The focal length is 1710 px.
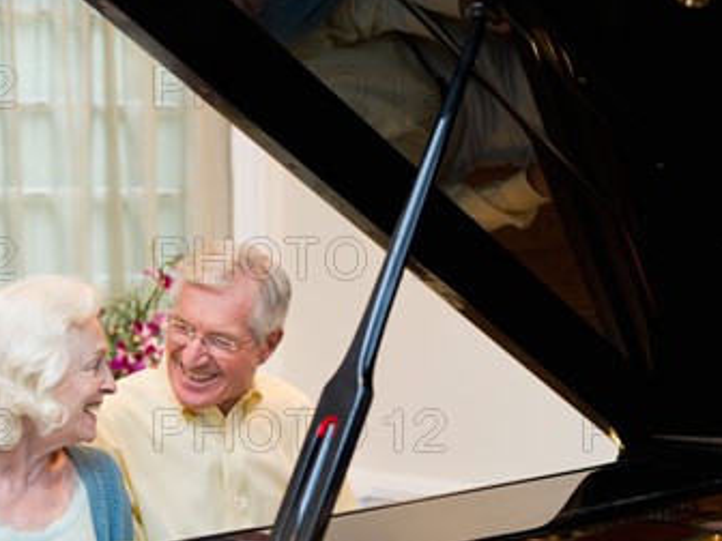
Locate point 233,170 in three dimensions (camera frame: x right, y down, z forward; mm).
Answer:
(-365, -285, 4897)

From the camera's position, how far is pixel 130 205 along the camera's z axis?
466 cm

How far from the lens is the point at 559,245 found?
2.43 meters

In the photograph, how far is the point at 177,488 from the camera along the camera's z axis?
9.22 ft

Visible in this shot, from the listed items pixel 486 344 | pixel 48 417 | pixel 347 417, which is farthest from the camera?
pixel 486 344

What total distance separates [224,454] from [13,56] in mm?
1924

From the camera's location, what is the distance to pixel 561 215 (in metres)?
2.37

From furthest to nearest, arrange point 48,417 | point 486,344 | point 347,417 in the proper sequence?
1. point 486,344
2. point 48,417
3. point 347,417

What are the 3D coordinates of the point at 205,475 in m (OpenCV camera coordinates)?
(-0.26, 0.34, 2.83)

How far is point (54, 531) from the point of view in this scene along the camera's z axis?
2.38 m

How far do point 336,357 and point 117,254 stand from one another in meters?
0.69

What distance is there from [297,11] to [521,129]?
383 mm

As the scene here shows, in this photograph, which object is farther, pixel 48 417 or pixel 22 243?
pixel 22 243

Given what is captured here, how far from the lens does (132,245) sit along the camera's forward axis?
4657mm

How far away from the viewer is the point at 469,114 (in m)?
2.17

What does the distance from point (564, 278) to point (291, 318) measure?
2495 mm

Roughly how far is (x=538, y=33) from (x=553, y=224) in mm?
490

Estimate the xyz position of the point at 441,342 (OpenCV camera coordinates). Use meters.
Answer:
(0.21, 0.19, 4.53)

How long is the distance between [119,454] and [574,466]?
1686 mm

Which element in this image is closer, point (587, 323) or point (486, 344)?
point (587, 323)

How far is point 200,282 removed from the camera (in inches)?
108

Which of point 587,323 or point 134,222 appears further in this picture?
point 134,222

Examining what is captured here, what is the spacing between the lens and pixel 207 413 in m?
2.84
